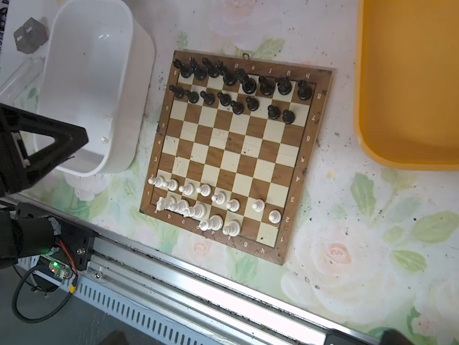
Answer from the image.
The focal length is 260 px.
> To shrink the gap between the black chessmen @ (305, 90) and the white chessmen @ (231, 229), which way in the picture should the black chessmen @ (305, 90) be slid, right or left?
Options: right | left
left
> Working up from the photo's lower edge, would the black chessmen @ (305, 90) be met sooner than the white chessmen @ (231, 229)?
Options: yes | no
no
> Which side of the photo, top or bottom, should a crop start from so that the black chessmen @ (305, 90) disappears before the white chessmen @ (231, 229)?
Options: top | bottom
top
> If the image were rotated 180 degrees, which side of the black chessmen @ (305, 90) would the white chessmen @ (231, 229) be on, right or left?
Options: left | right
right
